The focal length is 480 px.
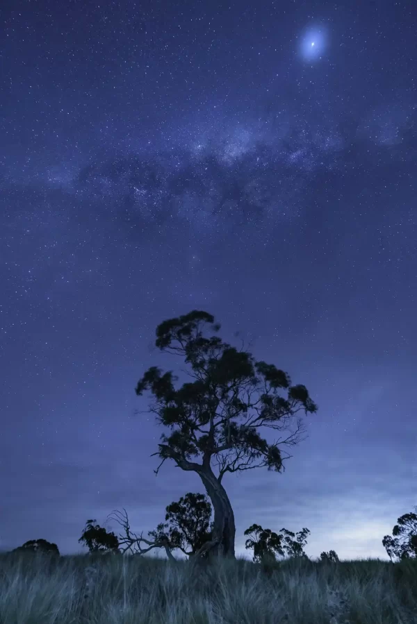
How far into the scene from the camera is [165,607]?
730 centimetres

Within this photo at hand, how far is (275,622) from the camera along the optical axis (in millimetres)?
5656

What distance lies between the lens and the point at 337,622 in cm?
573

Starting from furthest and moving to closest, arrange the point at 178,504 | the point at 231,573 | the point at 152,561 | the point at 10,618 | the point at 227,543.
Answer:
the point at 178,504 > the point at 227,543 > the point at 152,561 > the point at 231,573 > the point at 10,618

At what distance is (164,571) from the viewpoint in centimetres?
1017

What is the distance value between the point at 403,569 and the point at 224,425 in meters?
16.3

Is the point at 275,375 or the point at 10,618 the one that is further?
the point at 275,375

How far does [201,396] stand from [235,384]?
7.15 ft

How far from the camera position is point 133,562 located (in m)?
10.5

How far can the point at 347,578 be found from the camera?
1026 cm

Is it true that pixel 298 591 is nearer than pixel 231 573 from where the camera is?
Yes

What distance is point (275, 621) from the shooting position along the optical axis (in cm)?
568

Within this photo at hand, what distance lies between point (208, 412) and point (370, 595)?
66.7 feet

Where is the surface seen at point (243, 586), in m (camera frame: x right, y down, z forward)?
(0.48, 3.79, 6.55)

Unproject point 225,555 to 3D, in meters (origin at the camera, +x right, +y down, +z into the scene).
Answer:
(0.78, 11.17, 21.77)

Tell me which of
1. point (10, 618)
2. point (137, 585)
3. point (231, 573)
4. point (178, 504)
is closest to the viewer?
point (10, 618)

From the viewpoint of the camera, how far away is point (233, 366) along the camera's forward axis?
28.0 m

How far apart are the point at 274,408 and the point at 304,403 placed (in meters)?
2.06

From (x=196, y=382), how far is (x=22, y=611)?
23095 mm

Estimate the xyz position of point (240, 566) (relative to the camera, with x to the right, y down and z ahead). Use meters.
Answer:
(0.99, 7.78, 14.50)

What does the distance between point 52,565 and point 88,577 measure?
6253 millimetres

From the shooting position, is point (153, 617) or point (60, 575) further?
point (60, 575)

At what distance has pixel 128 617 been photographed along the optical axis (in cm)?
537
